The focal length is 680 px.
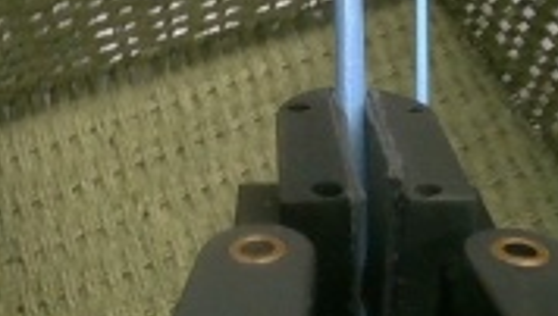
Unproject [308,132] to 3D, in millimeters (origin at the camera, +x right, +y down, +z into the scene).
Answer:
(5, -4, 106)

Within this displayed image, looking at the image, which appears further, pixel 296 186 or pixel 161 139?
pixel 161 139

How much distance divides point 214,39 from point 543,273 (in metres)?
0.31

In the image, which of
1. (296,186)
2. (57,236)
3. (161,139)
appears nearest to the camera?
(296,186)

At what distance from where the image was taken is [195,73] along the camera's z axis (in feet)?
1.16

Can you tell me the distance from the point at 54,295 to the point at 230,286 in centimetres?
23.5

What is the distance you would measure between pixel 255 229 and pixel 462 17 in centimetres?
30.8

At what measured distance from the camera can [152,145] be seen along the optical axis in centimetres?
32.9

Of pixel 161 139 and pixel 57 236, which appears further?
pixel 161 139

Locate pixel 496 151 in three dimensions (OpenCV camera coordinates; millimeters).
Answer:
(104, -3, 322)

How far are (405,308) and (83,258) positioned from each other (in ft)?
0.76

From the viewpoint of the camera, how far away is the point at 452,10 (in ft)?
1.21

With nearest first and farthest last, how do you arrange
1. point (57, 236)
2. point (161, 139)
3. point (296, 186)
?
point (296, 186) < point (57, 236) < point (161, 139)

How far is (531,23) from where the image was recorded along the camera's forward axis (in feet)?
1.00

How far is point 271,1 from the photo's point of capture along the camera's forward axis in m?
0.36

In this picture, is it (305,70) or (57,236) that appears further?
(305,70)

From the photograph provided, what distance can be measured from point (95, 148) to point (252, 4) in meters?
0.11

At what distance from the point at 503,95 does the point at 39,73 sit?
0.23 m

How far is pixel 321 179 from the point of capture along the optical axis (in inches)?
3.68

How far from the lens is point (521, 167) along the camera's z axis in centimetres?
31.8

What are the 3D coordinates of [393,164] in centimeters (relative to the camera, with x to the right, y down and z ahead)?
(1.6, 0.1, 9.4)

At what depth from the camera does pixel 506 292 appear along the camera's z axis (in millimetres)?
71

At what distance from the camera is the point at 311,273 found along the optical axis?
7.6 cm
